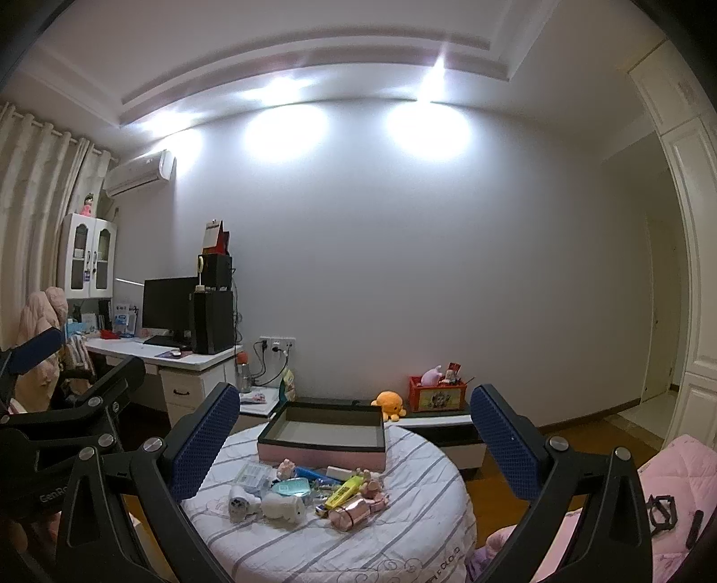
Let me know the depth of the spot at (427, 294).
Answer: 1.66 m
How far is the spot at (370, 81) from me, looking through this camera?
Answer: 1.45 m
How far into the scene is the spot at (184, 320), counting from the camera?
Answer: 1.56 m
